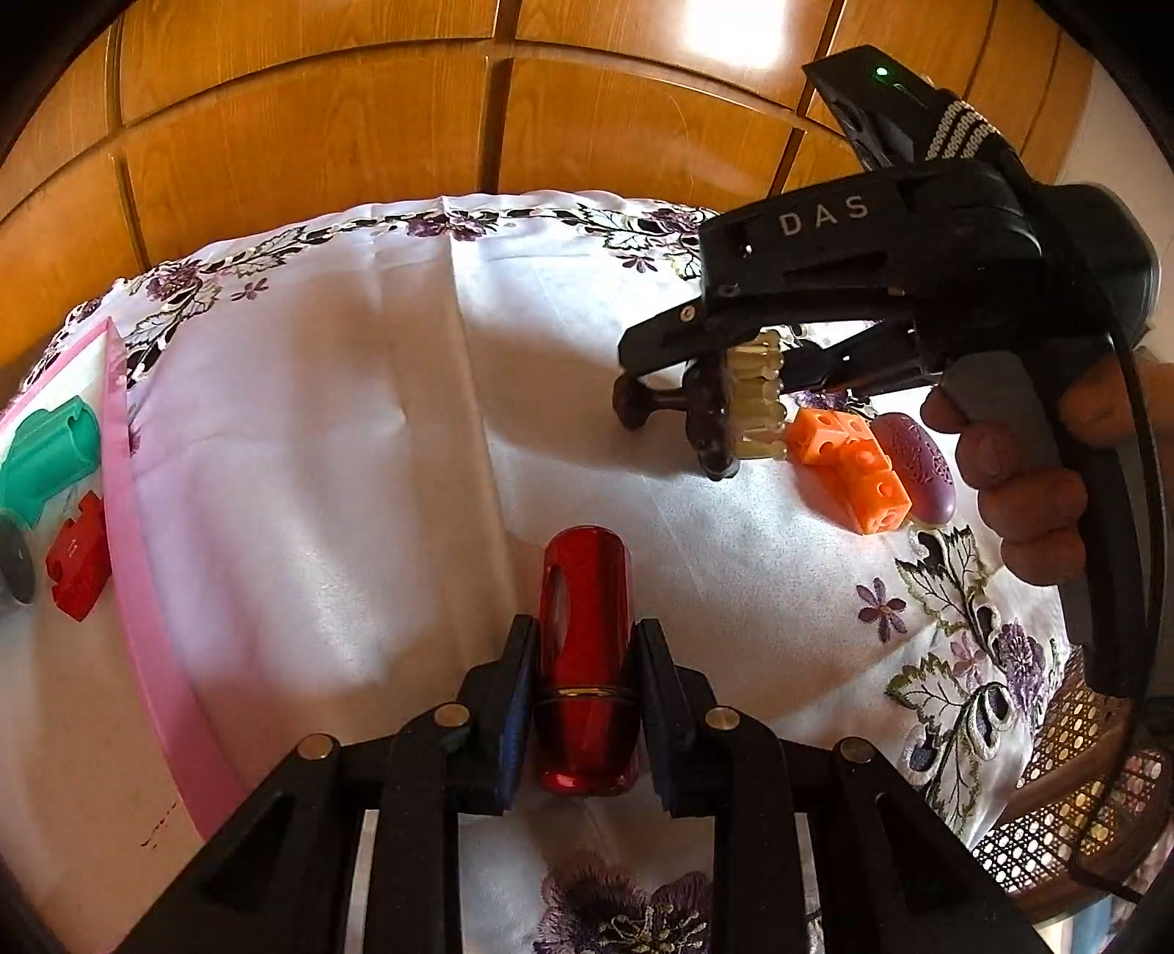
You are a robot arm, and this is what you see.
Between the red cylinder and the white embroidered cloth, the object deeper in the scene is the white embroidered cloth.
Width-wise, the red cylinder comes in at 2 centimetres.
The direct distance between the red cylinder seen at (588,704) and the white embroidered cloth seen at (368,398) works out to 14 centimetres.
